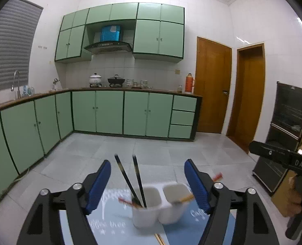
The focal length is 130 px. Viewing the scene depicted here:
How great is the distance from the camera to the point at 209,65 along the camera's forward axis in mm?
2156

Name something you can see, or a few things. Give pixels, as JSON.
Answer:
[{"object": "black cabinet", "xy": [285, 131]}, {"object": "light blue cloth", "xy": [117, 233]}]

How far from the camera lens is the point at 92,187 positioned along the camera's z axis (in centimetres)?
7.7

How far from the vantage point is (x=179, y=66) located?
217.7cm

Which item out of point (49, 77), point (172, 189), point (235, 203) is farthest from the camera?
point (49, 77)

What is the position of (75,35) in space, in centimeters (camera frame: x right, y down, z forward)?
(-132.9, -157.2, 151.5)

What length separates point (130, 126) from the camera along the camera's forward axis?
1.952 metres

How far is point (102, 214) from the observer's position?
28.2 centimetres

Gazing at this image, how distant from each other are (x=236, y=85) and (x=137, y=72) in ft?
6.785

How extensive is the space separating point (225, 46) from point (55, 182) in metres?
3.614

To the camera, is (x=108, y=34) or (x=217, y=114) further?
(x=217, y=114)

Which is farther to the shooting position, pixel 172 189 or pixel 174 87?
pixel 174 87

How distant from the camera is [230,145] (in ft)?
6.602

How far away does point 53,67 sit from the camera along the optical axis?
1.665m

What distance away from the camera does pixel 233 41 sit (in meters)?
1.942

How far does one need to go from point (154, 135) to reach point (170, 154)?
1.623 feet

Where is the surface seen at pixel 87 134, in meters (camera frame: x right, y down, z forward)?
(-1.094, 0.198, 1.955)

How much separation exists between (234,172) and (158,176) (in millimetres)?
996
